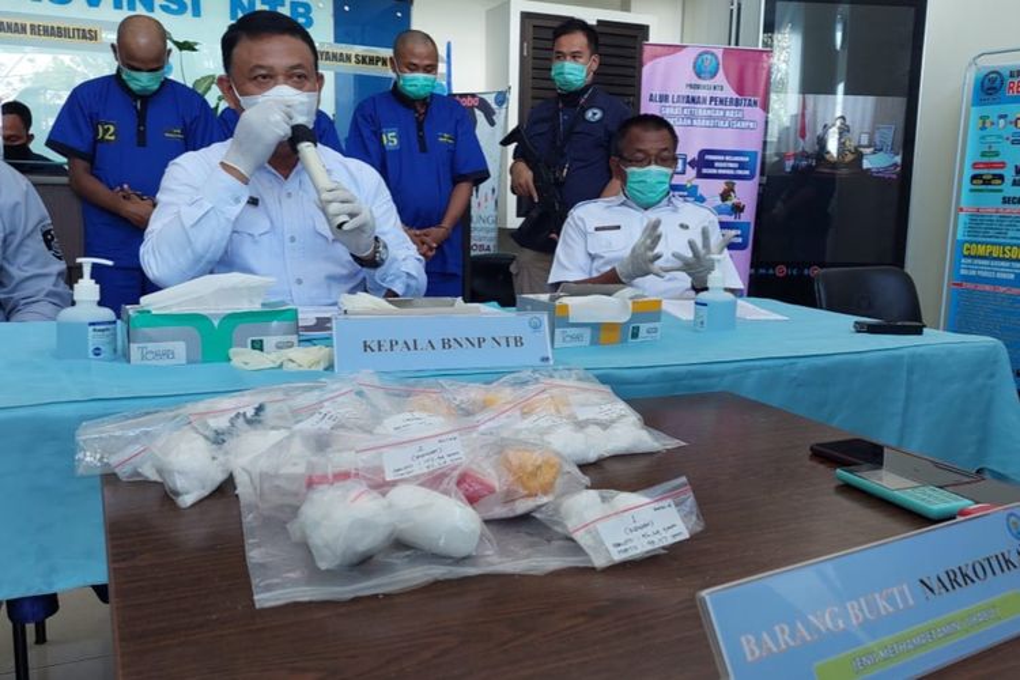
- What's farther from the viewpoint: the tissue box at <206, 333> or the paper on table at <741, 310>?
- The paper on table
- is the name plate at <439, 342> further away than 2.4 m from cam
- No
